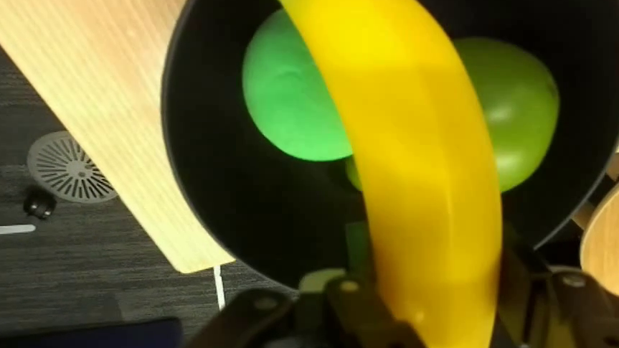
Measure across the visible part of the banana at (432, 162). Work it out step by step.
Real size ≈ 3.6 cm
Endpoints: (363, 186), (491, 143)
Size in the image = √((491 − 363)² + (186 − 143)²) = 135 px
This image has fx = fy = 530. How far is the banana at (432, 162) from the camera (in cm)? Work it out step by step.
Depth = focal length × real size / size in the image = 530 × 3.6 / 135 = 14.1 cm
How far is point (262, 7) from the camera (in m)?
0.207
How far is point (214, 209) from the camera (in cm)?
22.3
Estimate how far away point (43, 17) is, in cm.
23.1
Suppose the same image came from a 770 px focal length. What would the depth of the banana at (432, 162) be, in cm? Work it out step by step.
Depth = focal length × real size / size in the image = 770 × 3.6 / 135 = 20.5 cm
